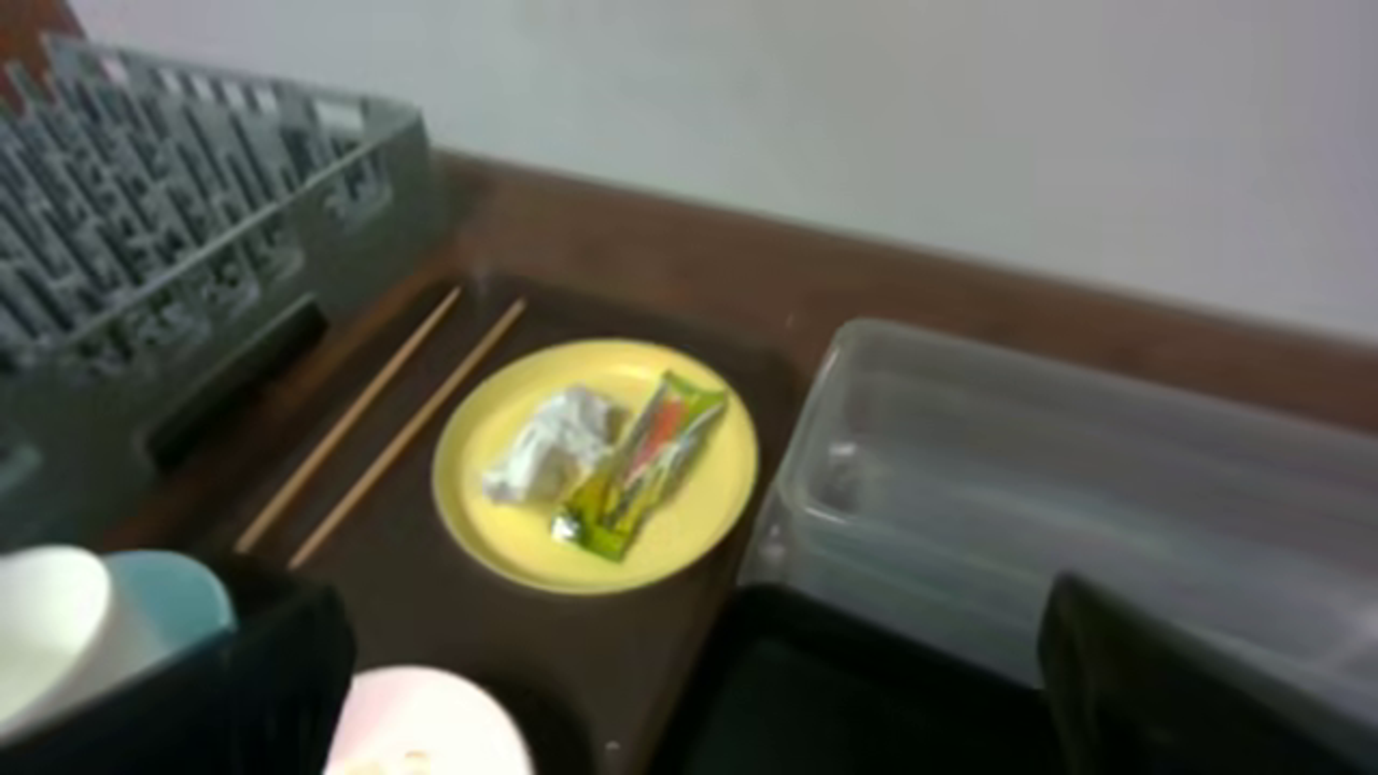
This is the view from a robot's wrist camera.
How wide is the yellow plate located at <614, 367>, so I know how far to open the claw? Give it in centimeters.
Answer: 18.4 centimeters
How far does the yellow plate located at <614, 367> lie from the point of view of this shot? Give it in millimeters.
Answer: 469 millimeters
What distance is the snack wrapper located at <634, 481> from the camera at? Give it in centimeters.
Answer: 39.4 centimeters
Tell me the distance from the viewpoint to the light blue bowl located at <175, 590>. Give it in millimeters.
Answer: 318 millimeters
